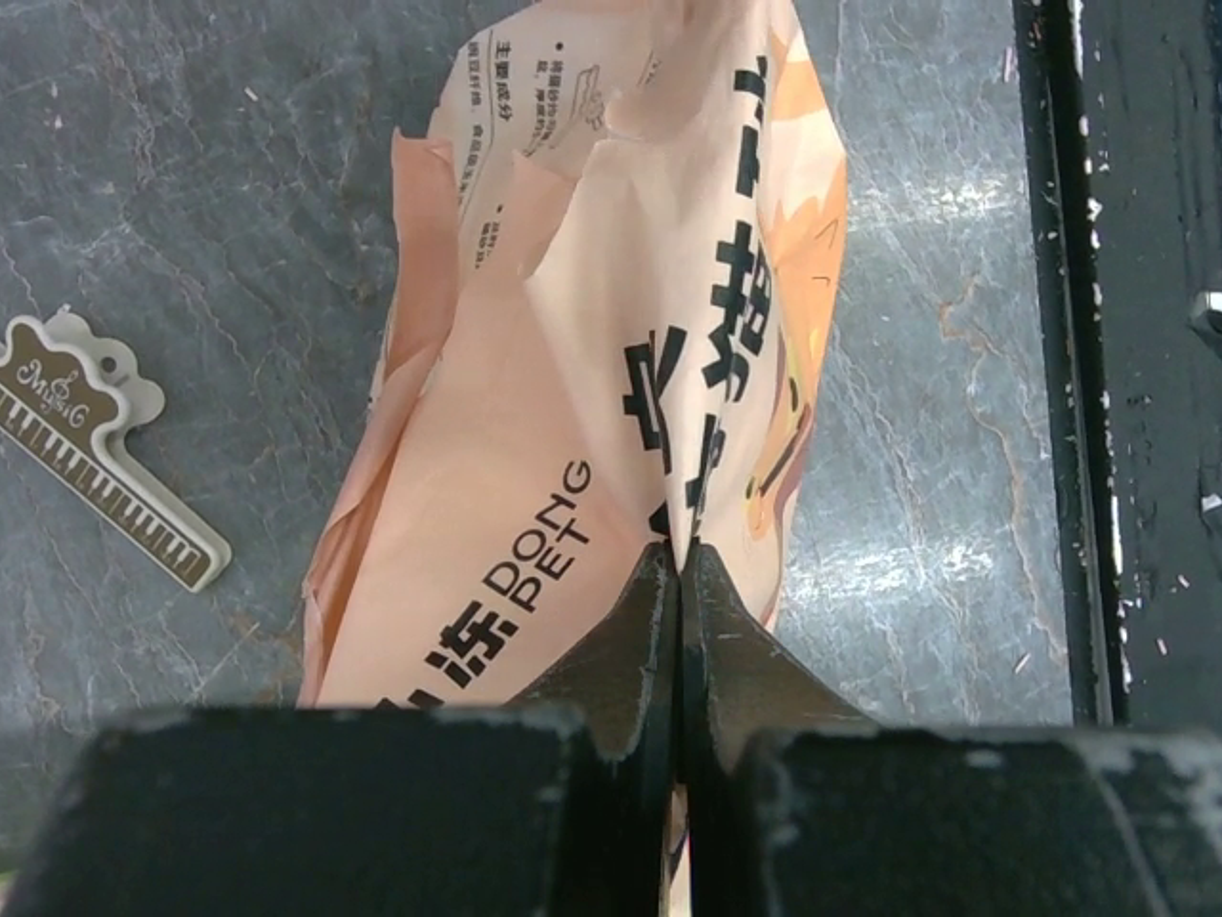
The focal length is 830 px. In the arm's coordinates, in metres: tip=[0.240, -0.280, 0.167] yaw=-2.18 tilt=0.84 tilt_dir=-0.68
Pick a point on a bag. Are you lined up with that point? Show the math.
Bag: at (634, 287)
Going straight down, the gripper lands at: (649, 491)
Gap right in the picture: about -0.009 m
Gap up in the picture: about 0.048 m
Picture right, in the arm's axes = (cos(yaw), sin(yaw)) = (cos(-2.18), sin(-2.18)) = (-0.572, -0.820)
Picture up, in the arm's axes = (-sin(yaw), cos(yaw)) = (0.820, -0.572)
Move = gap right * picture right + gap up * picture up = -0.009 * (-0.572, -0.820) + 0.048 * (0.820, -0.572) = (0.045, -0.020) m
Goal = tip + move = (0.240, -0.280) + (0.045, -0.020) = (0.285, -0.300) m
Length of the move = sqrt(0.045^2 + (-0.020)^2) = 0.049 m
Lined up (within 0.02 m)? 0.049 >= 0.02, so no
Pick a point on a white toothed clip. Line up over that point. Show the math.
White toothed clip: at (52, 411)
Going straight down, the gripper lands at: (649, 491)
Gap right in the picture: about -0.197 m
Gap up in the picture: about 0.029 m
Picture right, in the arm's axes = (cos(yaw), sin(yaw)) = (cos(-2.18), sin(-2.18)) = (-0.572, -0.820)
Picture up, in the arm's axes = (-sin(yaw), cos(yaw)) = (0.820, -0.572)
Move = gap right * picture right + gap up * picture up = -0.197 * (-0.572, -0.820) + 0.029 * (0.820, -0.572) = (0.136, 0.145) m
Goal = tip + move = (0.240, -0.280) + (0.136, 0.145) = (0.376, -0.135) m
Length of the move = sqrt(0.136^2 + 0.145^2) = 0.199 m
Lined up before the move (within 0.02 m)? 0.199 >= 0.02, so no
